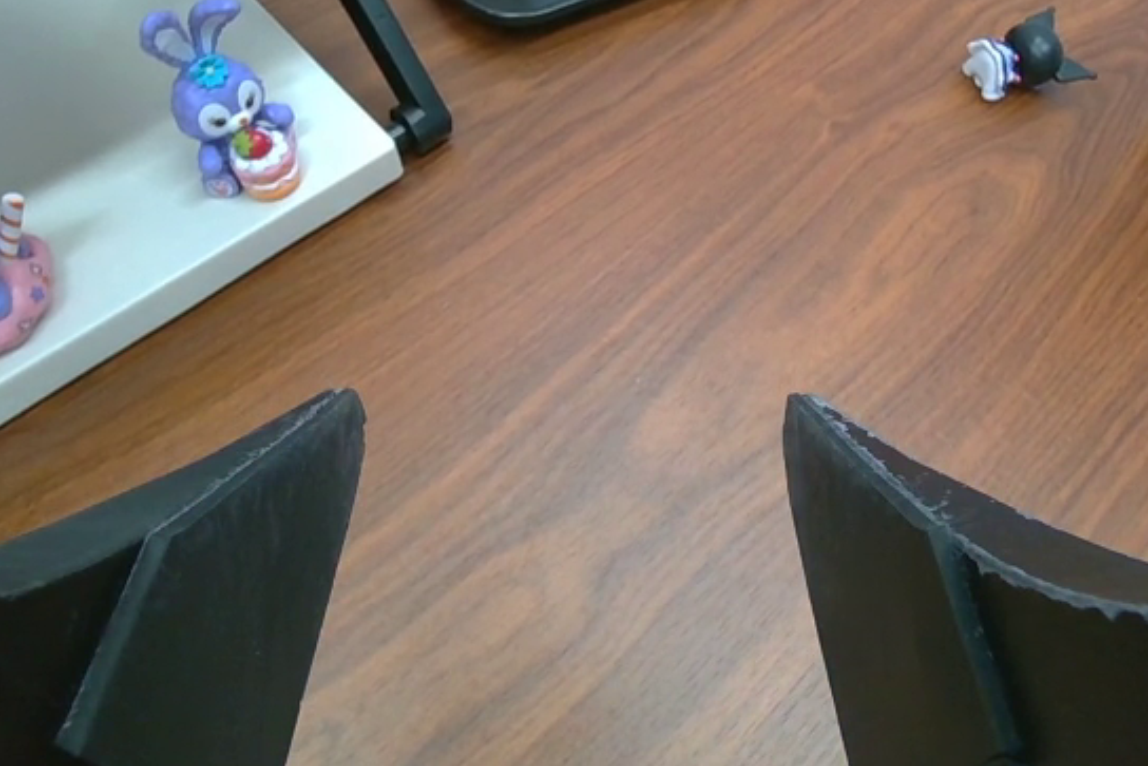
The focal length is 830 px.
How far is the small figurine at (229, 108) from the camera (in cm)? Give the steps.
Actual size ≈ 8.0 cm
Opposite edges: (189, 16), (270, 199)
Apparent size = √((270 - 189)² + (199 - 16)²) = 200 px
Depth = focal length · actual size / apparent size = 830 · 8.0 / 200 = 33.2 cm
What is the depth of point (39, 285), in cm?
31.2
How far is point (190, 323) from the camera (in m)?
0.354
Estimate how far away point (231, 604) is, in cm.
9.4
